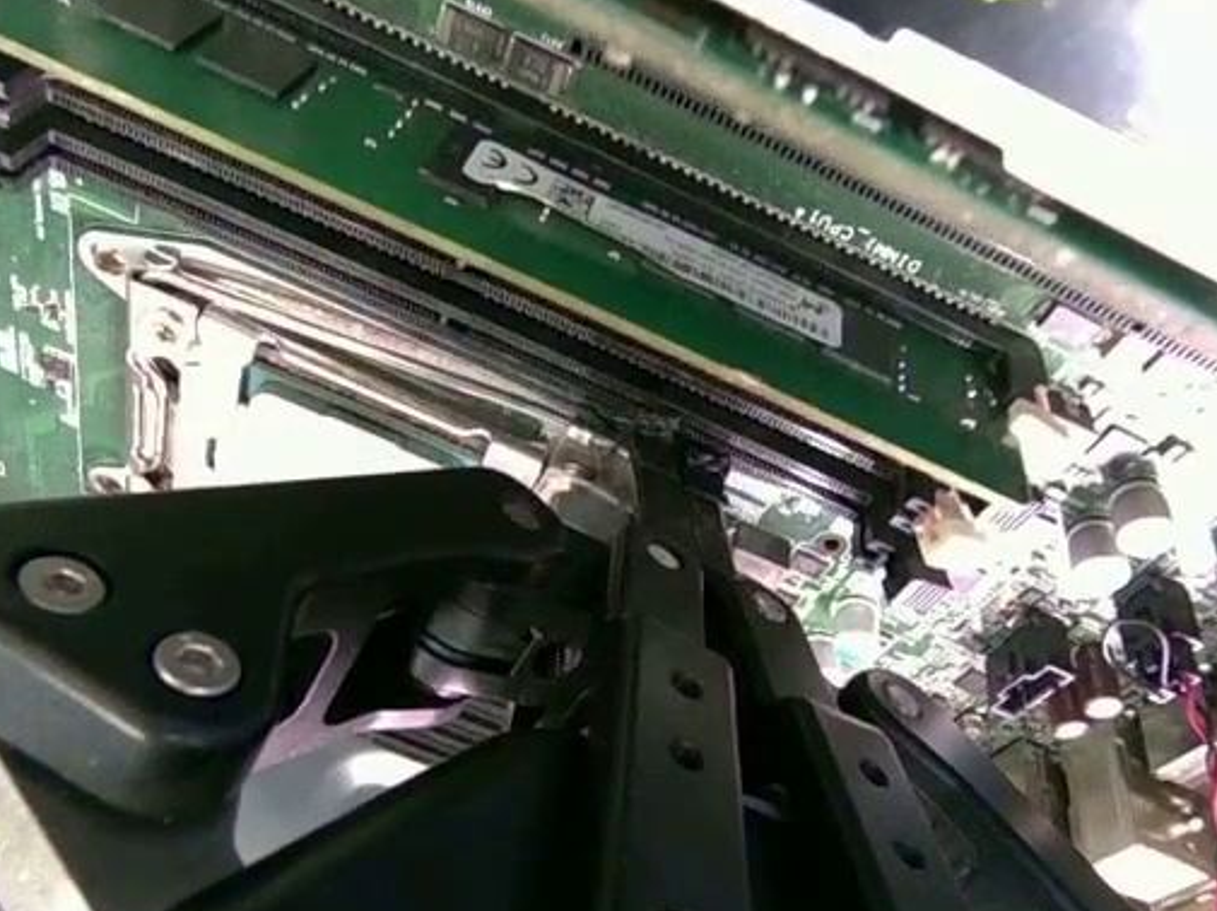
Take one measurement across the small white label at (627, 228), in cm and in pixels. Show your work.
Real size ≈ 4.8 cm
Endpoints: (469, 154), (842, 330)
Apparent size = √((842 − 469)² + (330 − 154)²) = 412 px
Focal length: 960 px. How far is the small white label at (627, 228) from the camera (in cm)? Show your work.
Depth = focal length × real size ÷ apparent size = 960 × 4.8 ÷ 412 = 11.2 cm
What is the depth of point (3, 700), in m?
0.068
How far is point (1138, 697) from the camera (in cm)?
17.2
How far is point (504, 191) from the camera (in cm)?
10.6
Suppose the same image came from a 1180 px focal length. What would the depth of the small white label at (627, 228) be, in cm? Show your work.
Depth = focal length × real size ÷ apparent size = 1180 × 4.8 ÷ 412 = 13.7 cm
